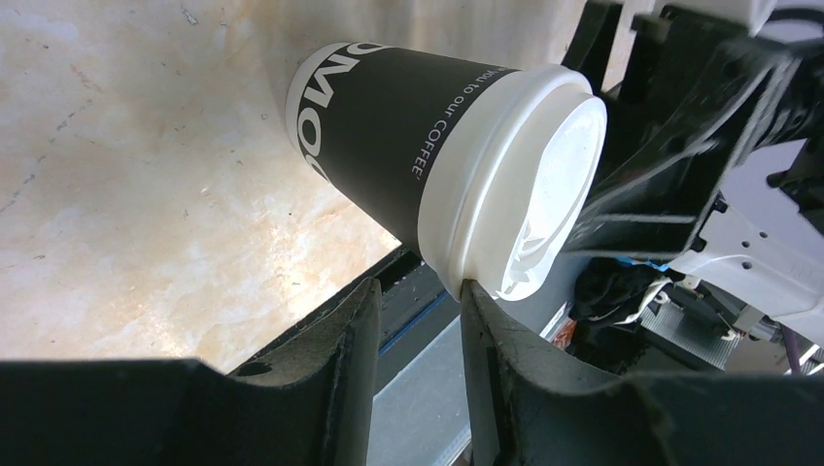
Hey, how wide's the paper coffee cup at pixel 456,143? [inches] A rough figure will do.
3 in
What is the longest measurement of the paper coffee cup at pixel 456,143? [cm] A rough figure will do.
12 cm
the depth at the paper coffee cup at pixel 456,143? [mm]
129 mm
